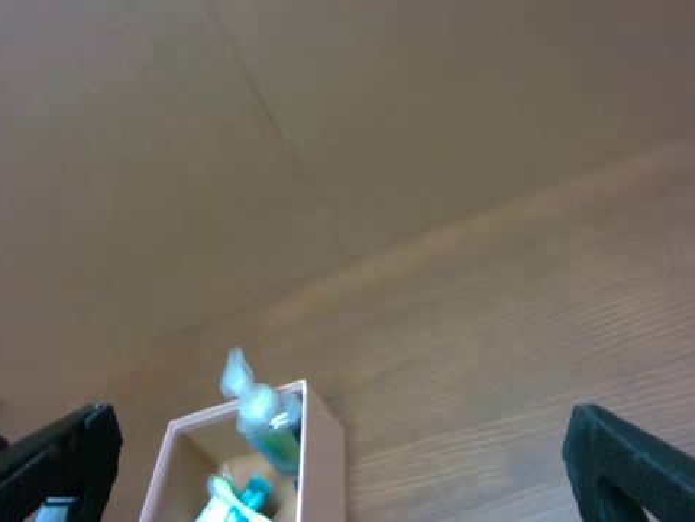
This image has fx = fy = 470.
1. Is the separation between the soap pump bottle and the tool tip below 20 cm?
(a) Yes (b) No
(b)
